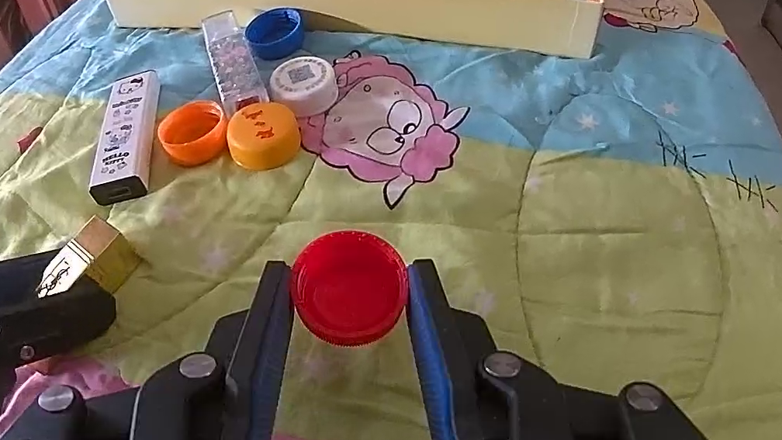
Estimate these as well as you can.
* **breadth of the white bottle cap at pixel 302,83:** 0.030 m
